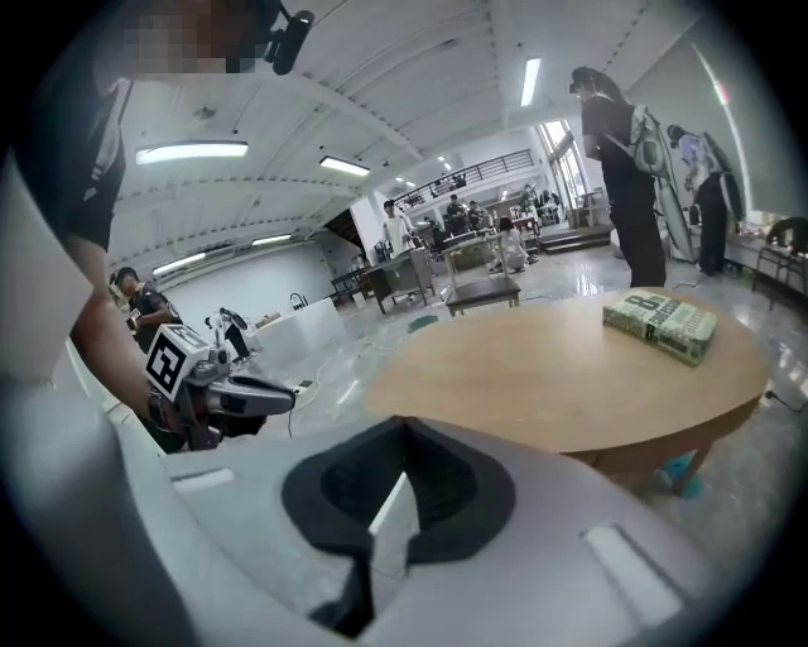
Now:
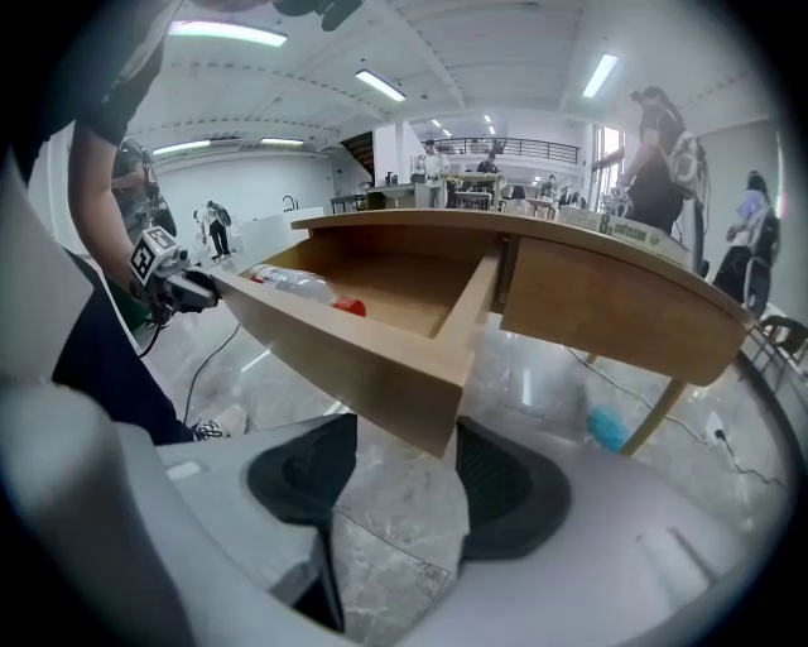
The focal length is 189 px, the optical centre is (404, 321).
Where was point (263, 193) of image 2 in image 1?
[267, 291]
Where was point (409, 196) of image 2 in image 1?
[407, 265]
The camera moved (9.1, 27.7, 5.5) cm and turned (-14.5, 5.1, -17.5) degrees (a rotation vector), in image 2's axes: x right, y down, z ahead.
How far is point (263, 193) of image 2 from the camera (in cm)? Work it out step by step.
In image 1: (267, 291)
Lens distortion: too large to triangulate
Depth by eye ≈ 400.6 cm
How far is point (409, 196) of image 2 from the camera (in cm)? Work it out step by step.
In image 1: (407, 265)
Lens distortion: too large to triangulate
Depth by eye ≈ 226.8 cm
